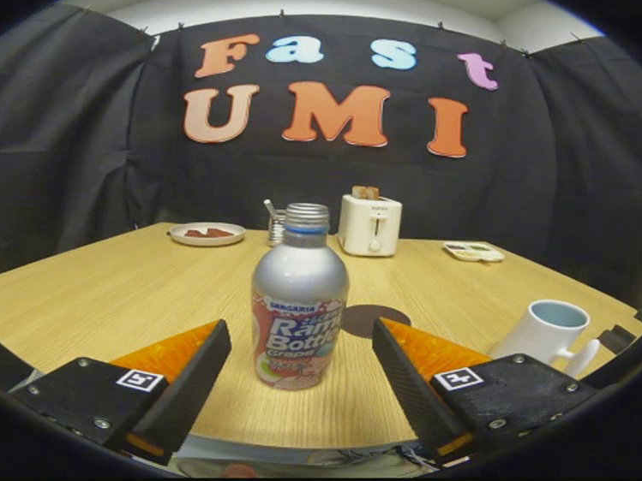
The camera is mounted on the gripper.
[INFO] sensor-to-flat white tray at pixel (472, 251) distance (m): 0.642
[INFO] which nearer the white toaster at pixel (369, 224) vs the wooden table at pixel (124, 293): wooden table
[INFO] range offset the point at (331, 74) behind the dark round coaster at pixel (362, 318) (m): 0.392
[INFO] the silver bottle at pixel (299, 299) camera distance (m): 0.165
